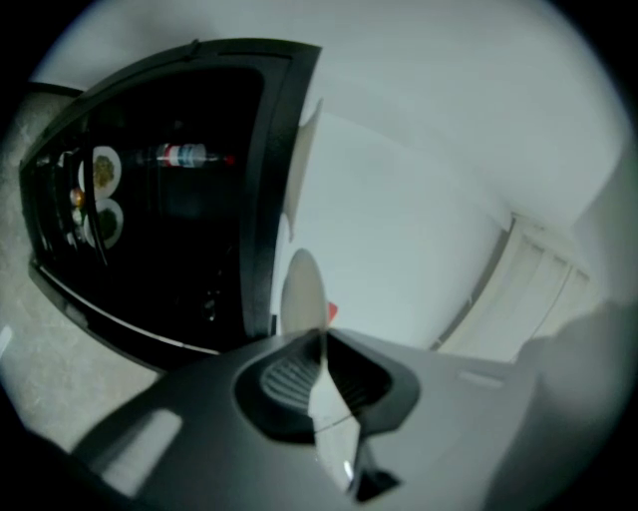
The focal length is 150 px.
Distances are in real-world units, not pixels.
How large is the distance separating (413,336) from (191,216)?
5.308 feet

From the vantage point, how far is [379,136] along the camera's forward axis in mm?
421

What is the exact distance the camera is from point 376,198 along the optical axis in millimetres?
523

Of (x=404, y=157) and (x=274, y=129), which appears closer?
(x=274, y=129)

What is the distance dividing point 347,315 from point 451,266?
2.447ft

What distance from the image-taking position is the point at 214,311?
8.02 inches

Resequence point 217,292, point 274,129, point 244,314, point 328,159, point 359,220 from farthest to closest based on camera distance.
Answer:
point 359,220 > point 328,159 > point 217,292 > point 244,314 > point 274,129

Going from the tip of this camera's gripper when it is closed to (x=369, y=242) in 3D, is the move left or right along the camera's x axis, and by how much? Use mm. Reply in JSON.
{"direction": "right", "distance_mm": 190}

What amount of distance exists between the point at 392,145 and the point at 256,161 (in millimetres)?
563

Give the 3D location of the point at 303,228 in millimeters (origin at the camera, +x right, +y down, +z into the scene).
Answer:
(-62, -99, 526)

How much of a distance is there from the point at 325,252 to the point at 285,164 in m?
0.483

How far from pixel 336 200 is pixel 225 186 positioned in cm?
34.7

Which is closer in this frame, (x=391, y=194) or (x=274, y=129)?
(x=274, y=129)

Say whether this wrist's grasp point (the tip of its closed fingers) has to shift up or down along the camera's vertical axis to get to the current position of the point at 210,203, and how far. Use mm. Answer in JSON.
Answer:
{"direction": "up", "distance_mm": 200}

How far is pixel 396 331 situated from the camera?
97.3cm

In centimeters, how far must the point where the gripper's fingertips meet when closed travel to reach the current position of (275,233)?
8.9

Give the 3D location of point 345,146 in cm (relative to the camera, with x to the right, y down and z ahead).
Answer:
(8.0, -36.1, 42.7)

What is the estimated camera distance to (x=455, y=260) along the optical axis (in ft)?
2.564

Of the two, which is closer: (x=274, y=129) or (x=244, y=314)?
(x=274, y=129)

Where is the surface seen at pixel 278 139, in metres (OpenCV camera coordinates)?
(-0.032, -0.088, 0.094)

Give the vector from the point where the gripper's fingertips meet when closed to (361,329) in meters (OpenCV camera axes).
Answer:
(0.241, 0.404, 0.749)

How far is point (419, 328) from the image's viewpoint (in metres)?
1.055

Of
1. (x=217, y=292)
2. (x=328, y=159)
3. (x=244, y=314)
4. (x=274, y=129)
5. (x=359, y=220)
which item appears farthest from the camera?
(x=359, y=220)

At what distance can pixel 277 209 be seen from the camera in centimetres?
11.9

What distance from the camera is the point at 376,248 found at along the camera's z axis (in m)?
0.618

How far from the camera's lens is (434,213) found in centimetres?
59.7

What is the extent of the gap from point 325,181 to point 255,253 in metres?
0.425
